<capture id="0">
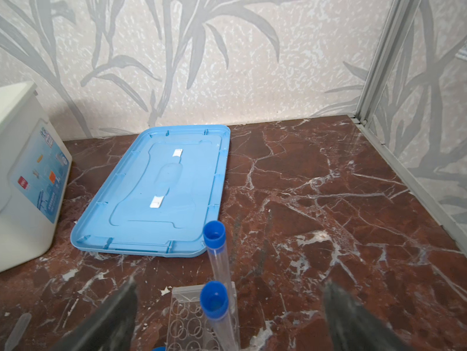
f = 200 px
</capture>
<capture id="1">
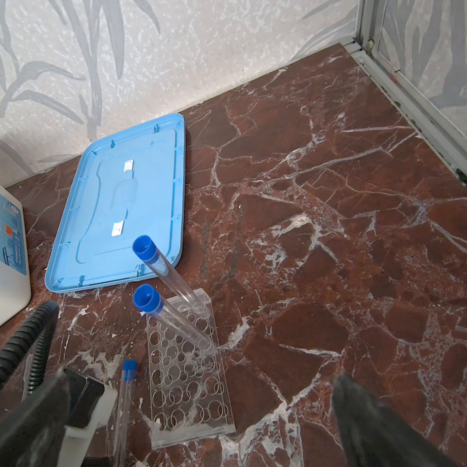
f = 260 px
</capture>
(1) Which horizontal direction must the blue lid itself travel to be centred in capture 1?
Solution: right
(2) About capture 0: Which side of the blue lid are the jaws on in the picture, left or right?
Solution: right
